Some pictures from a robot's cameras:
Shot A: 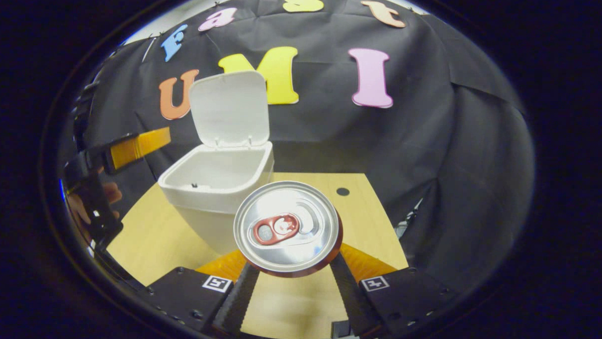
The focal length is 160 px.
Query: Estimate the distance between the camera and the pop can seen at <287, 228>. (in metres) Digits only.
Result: 0.093
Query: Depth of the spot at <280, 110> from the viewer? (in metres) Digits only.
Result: 0.582
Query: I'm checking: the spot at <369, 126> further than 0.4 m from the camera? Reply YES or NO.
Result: YES
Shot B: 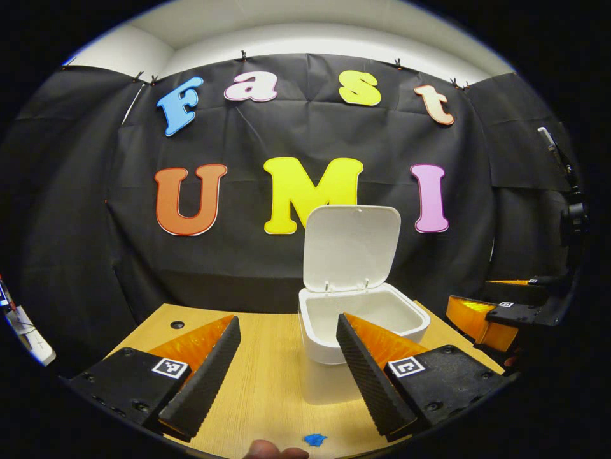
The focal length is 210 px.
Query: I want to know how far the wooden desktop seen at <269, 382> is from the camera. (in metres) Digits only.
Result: 0.320
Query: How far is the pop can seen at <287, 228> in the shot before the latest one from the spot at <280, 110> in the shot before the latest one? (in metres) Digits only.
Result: 0.581
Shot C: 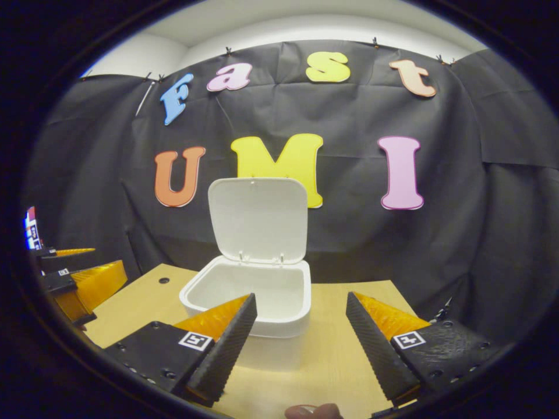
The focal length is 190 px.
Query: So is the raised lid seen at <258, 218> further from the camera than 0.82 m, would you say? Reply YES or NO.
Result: NO
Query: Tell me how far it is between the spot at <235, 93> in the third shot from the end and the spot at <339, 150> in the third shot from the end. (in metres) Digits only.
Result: 0.492
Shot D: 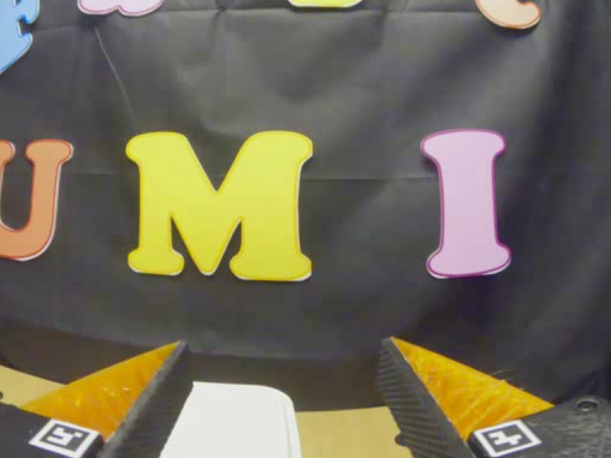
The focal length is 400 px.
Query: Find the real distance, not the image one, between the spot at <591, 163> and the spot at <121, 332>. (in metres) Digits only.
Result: 1.025
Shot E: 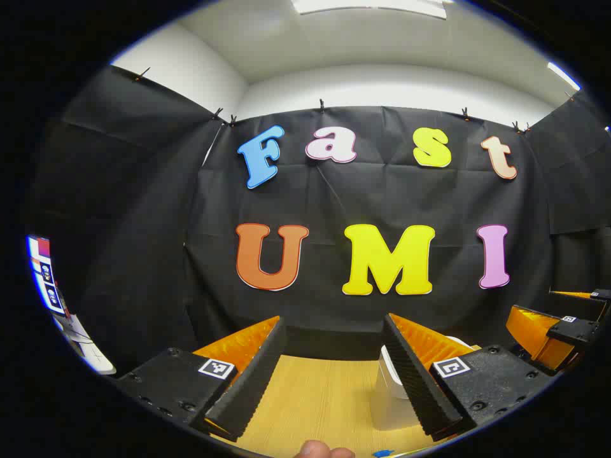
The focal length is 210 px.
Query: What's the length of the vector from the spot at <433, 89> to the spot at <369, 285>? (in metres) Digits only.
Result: 1.254
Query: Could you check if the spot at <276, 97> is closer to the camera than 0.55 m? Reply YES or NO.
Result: NO
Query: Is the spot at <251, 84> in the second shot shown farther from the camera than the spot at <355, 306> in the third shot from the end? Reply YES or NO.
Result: YES
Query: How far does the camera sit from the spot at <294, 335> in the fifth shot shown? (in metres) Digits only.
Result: 0.686
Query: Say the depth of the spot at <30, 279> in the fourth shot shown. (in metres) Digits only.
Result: 0.656
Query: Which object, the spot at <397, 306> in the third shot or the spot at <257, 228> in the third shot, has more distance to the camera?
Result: spot at <397, 306> in the third shot
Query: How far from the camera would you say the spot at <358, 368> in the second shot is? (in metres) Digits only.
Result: 0.082
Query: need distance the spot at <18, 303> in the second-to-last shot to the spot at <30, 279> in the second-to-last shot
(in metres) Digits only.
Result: 0.082
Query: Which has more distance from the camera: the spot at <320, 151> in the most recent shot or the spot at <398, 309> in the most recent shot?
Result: spot at <320, 151> in the most recent shot
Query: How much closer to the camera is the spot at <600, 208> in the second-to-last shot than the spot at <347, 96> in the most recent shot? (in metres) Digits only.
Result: 0.306
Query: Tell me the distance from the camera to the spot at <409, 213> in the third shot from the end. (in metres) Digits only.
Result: 0.545
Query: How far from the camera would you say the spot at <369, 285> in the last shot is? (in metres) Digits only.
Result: 0.673
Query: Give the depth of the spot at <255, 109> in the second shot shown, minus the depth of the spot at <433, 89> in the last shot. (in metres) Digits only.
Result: -0.105
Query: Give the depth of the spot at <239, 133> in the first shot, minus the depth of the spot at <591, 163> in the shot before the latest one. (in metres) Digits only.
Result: -0.290
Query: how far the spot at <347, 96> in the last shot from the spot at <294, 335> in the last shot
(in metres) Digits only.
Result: 1.400
